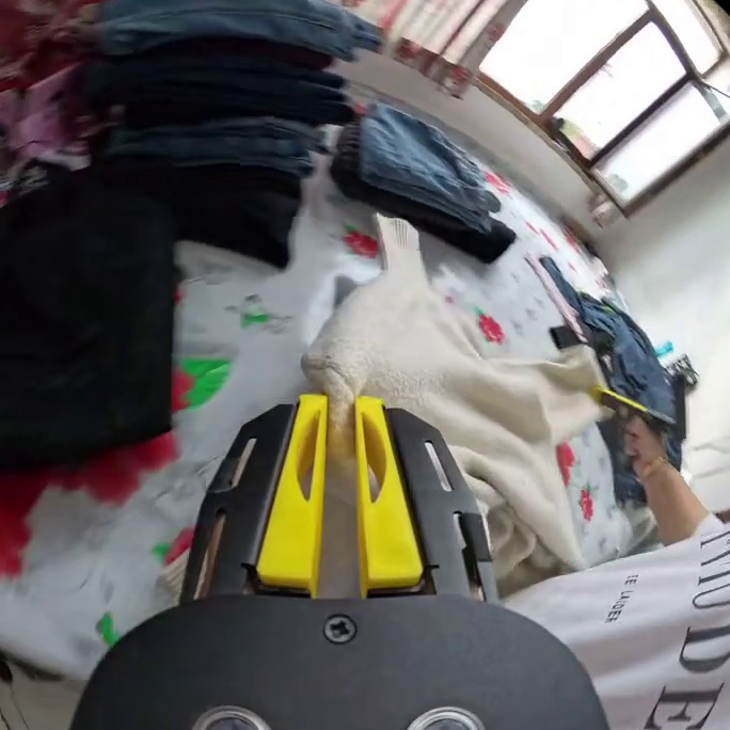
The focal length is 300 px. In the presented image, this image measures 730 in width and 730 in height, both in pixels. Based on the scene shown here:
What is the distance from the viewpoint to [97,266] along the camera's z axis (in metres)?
0.193

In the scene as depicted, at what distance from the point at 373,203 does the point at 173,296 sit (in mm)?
473

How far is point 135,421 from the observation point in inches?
7.79

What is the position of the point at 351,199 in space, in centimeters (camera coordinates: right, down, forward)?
(-2.4, -35.1, 58.4)

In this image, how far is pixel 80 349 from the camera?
0.175m

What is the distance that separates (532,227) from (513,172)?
619 mm

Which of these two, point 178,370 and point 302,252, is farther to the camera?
point 302,252

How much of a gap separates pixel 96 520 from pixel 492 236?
857mm

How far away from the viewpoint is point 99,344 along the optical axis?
0.187m

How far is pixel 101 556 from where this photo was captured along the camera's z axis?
17.2 cm

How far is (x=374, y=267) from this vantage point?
508mm

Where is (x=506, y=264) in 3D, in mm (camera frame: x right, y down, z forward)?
(410, -297, 798)

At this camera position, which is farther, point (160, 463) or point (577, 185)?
point (577, 185)

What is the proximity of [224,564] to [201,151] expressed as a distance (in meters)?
0.446

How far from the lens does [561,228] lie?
1.592 meters

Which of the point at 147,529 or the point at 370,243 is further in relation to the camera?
the point at 370,243

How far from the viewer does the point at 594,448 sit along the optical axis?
0.629 m

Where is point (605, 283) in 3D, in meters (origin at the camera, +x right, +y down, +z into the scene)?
(1.680, -0.606, 1.681)

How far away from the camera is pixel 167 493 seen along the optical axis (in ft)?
0.760

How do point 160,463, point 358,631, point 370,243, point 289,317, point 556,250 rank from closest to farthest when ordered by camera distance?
1. point 358,631
2. point 160,463
3. point 289,317
4. point 370,243
5. point 556,250

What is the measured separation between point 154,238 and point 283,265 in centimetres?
19.5

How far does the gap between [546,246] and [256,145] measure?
1.289 metres

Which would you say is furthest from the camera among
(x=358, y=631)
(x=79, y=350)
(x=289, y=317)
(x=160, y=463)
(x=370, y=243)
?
(x=370, y=243)
